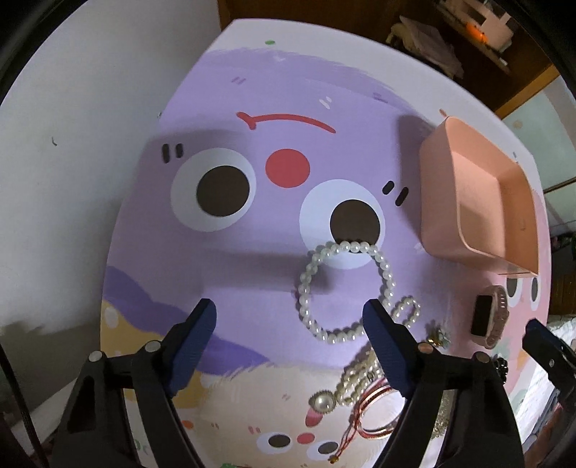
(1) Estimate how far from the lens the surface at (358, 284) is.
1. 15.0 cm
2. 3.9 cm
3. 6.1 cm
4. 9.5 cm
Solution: 1
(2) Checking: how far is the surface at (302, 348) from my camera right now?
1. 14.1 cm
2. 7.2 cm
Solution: 1
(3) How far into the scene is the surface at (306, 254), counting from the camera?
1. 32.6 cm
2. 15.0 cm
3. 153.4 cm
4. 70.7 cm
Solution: 2
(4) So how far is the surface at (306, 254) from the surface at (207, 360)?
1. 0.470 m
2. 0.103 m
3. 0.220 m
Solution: 2
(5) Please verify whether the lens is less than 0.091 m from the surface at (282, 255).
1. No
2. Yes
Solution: 1
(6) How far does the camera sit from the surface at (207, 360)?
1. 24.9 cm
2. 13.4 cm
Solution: 2
